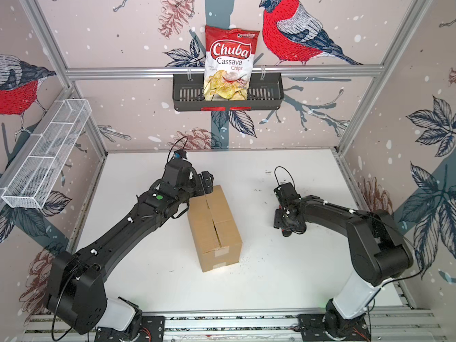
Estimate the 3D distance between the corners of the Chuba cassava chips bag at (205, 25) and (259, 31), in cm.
18.5
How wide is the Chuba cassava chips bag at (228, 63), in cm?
16.8
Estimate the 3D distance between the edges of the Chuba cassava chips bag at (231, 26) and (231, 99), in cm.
23.5
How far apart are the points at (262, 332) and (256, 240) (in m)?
0.295
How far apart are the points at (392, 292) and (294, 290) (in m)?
0.328
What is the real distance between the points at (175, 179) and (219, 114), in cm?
60.7
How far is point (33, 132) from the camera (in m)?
0.791
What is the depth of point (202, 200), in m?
0.859
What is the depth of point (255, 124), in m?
1.179
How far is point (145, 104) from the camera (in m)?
1.086
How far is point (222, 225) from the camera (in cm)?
80.0
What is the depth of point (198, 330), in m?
0.760
